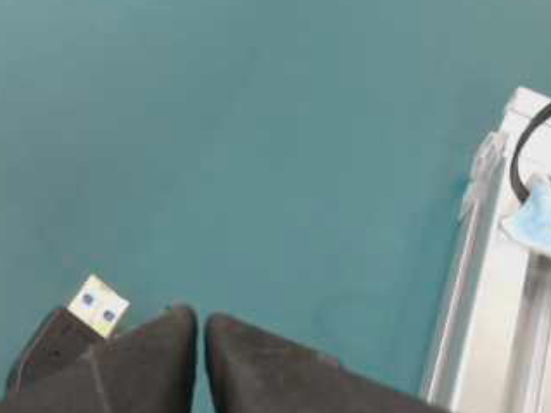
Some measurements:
Q1. Next: depth of the spot at x=432, y=287 minus depth of the plug located at x=75, y=322.
A1. approximately 4.9 centimetres

Q2. Please verify whether the lens is less than 58 centimetres from the spot at x=151, y=114. Reply YES or NO.
A2. YES

Q3. From where this photo was taken, how far away is the spot at x=114, y=11?
A3. approximately 33.0 centimetres

